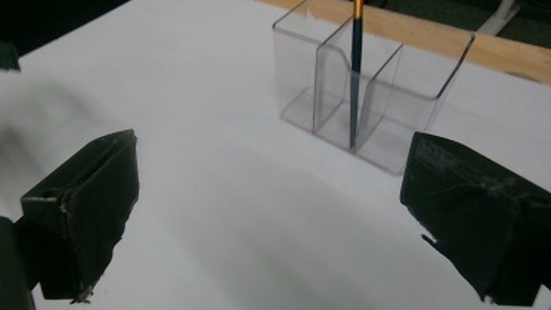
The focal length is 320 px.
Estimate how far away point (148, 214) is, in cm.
27.0
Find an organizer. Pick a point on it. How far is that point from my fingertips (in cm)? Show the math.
Where the fingertips would meet: pixel (262, 151), depth ≈ 11.2 cm
Organizer: pixel (414, 49), depth ≈ 24.4 cm
Forward = object depth − fingertip depth = 24.4 − 11.2 = 13.2 cm
Right of the fingertips ≈ 12.7 cm
Down from the fingertips ≈ -7.0 cm
Distance = √(forward² + right² + down²) = √(13.2² + 12.7² + (-7.0)²) = 19.6 cm
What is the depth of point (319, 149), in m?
0.291
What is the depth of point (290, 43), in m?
0.248
